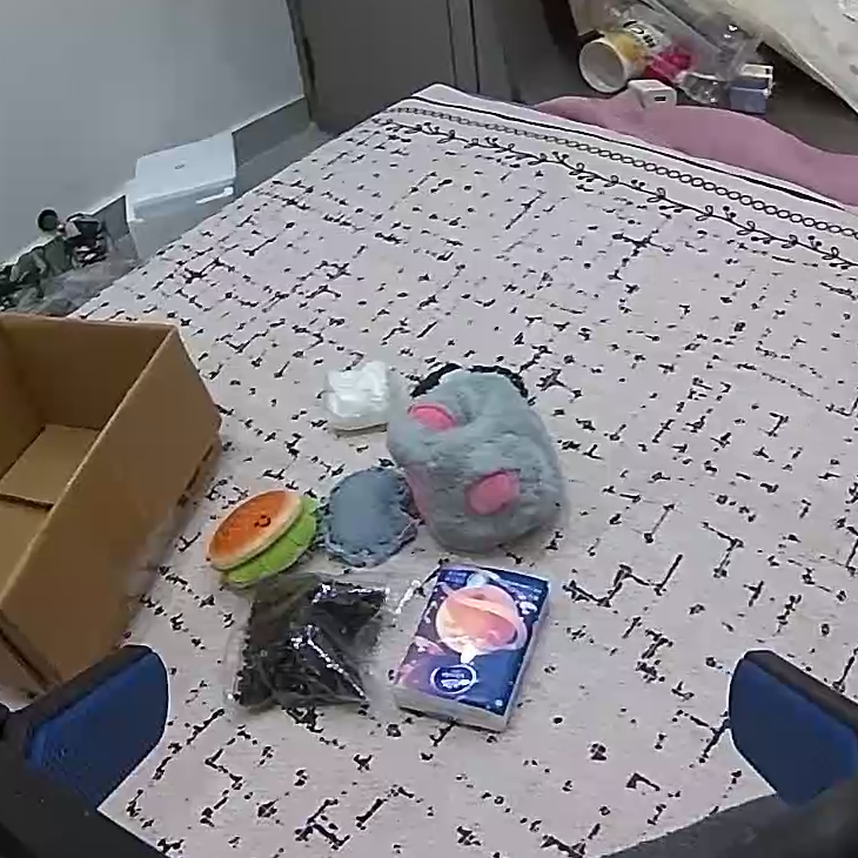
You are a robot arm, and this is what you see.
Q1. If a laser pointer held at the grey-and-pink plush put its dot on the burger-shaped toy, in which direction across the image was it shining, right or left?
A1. Left

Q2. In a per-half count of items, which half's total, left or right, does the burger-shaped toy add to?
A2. Left

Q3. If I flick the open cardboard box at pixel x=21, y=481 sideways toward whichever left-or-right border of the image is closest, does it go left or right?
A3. Left

